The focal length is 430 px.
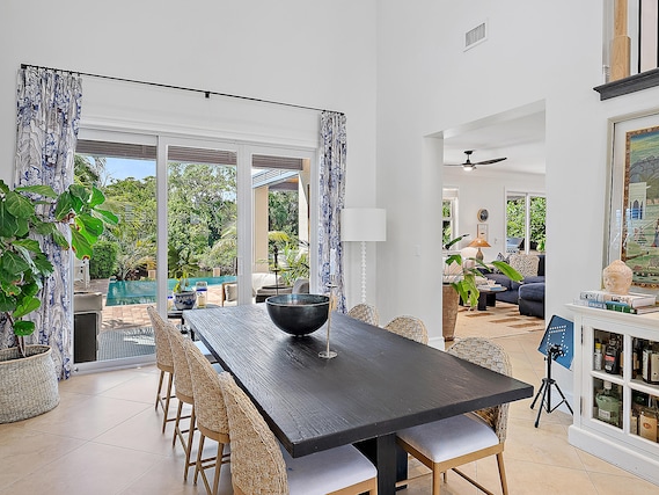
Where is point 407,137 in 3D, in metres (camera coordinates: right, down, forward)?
(0.90, -1.27, 5.02)

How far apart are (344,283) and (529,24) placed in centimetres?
327

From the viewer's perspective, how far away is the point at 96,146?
422cm

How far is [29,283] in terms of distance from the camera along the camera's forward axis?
325 cm

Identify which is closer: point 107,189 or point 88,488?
point 88,488

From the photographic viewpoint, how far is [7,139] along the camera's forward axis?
3778 mm

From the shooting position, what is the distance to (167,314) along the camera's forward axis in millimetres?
4565

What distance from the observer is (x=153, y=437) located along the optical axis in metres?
2.89

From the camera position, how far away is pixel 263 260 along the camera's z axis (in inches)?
197

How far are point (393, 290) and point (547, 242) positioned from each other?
2.19m

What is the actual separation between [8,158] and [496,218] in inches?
371

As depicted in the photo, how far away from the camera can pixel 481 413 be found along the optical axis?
2073 millimetres

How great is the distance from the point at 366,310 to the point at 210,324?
3.76 ft

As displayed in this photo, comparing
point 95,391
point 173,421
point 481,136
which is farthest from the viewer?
point 481,136

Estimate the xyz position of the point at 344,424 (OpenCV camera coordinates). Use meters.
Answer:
(0.05, 0.57, 1.40)

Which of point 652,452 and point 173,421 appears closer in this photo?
point 652,452

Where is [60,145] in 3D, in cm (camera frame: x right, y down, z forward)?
(-238, -90, 385)

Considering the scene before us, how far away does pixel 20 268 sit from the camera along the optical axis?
298cm

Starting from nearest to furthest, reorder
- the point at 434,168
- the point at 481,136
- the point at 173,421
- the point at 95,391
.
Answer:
the point at 173,421 → the point at 95,391 → the point at 434,168 → the point at 481,136

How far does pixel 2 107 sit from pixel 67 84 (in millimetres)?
562

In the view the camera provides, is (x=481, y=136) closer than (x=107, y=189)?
No

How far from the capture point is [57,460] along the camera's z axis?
8.53ft

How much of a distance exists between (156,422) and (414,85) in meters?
4.18
